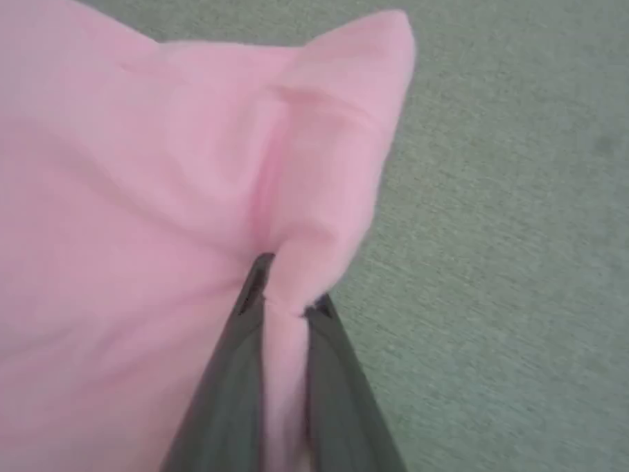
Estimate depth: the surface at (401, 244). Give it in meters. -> 0.132 m
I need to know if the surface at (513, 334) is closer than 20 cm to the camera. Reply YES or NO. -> YES
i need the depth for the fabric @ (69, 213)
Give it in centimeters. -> 10.5 cm
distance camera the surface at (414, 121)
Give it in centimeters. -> 14.9 cm
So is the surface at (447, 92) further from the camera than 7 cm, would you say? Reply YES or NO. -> YES
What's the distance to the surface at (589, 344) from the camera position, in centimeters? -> 13.5 cm
